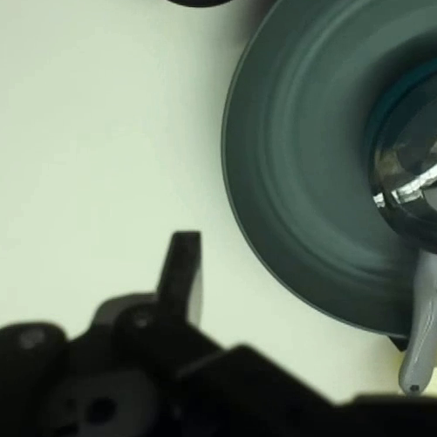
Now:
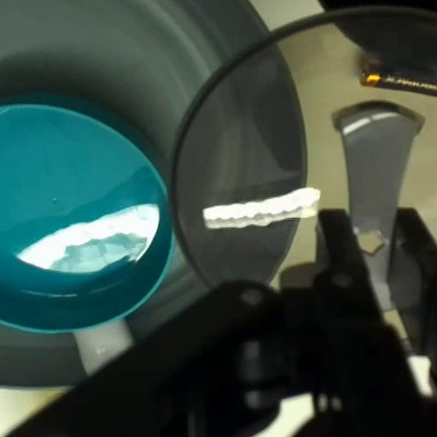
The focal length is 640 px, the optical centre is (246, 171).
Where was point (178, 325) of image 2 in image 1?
on the gripper
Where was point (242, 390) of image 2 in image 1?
on the gripper
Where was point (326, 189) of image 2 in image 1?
out of view
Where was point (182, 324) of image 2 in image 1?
on the gripper
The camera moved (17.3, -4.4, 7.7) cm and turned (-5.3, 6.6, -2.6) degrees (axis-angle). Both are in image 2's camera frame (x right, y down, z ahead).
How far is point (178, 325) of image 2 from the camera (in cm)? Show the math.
Same point in image 1: it moves with the camera, so can't triangulate
Estimated depth ≈ 11.2 cm
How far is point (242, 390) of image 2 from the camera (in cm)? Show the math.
Same point in image 1: it moves with the camera, so can't triangulate
Estimated depth ≈ 12.2 cm
